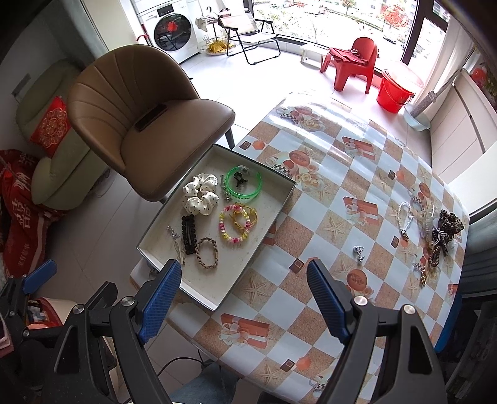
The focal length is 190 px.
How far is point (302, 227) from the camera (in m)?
0.374
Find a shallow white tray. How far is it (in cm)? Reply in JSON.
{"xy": [264, 230], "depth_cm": 37.7}
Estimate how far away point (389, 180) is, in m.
0.384
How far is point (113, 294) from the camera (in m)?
0.122
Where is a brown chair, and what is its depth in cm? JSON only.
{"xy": [149, 124], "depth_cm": 70.2}
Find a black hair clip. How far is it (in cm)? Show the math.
Pixel: (189, 230)
Edge pixels: (186, 215), (191, 254)
Span in pixels = sqrt((191 - 186)**2 + (254 - 215)**2) = 39 px
Actual span ~ 8.1 cm
Distance from the camera = focal length * actual span / span in pixels = 190 * 8.1 / 39 = 39.5 cm
